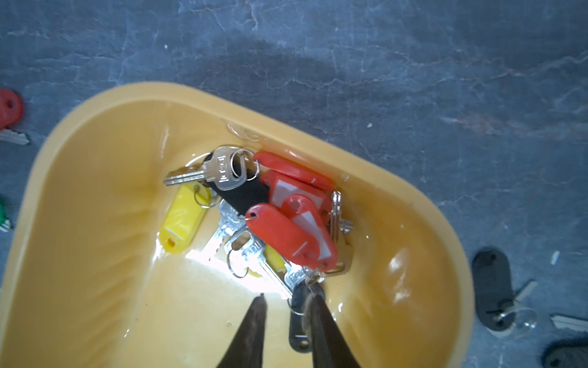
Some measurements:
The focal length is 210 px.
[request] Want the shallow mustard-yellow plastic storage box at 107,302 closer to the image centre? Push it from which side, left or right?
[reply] left
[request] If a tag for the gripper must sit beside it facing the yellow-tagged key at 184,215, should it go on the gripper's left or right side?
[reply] left
